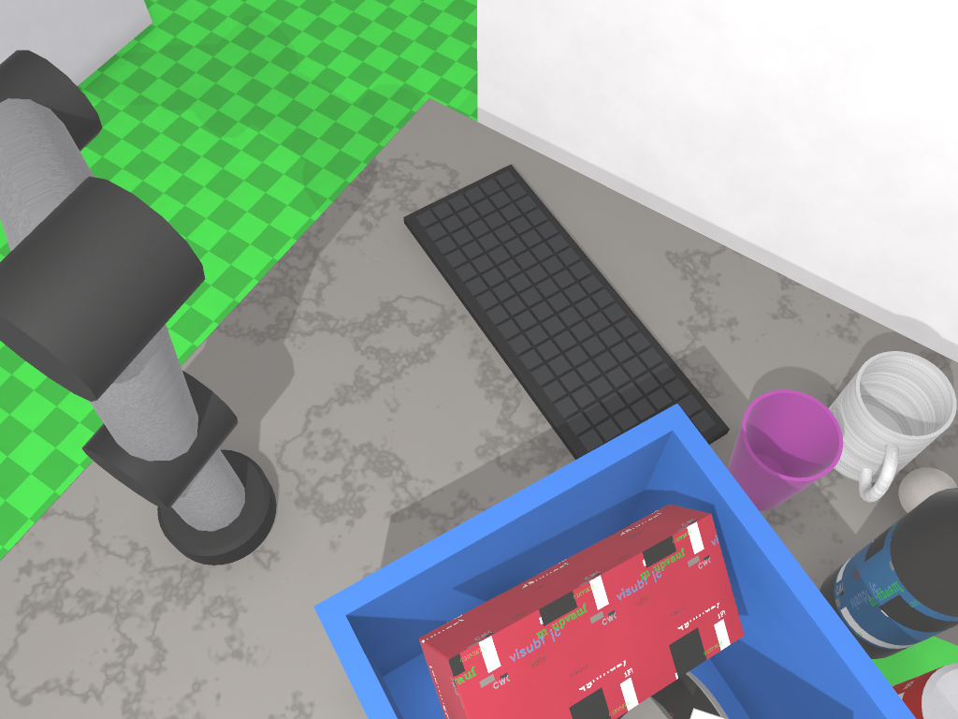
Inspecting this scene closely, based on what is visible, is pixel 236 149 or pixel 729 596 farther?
pixel 236 149

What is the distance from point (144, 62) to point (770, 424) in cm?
163.7

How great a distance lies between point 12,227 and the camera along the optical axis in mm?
443

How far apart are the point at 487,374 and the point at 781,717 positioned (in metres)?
0.376

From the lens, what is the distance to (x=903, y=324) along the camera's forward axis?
1.016 m

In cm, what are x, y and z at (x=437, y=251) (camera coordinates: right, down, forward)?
(-4.1, -10.7, 89.3)

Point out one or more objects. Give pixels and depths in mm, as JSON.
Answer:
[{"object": "cup", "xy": [784, 447], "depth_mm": 777}, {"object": "keyboard", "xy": [553, 315], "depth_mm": 857}]

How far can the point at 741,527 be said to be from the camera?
55.0 cm

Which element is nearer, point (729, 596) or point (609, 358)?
point (729, 596)

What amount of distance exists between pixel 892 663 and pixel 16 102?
755 mm

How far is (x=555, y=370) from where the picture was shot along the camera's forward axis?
0.826 meters

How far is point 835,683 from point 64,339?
460 mm

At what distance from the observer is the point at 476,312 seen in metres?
0.859

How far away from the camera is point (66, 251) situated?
1.275ft

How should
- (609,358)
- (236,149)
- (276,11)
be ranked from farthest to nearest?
(276,11)
(236,149)
(609,358)

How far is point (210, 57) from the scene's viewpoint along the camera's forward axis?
6.269ft

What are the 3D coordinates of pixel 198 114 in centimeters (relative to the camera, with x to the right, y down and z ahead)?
(-57.0, -49.7, 183.5)

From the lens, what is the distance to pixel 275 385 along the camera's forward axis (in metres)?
0.839
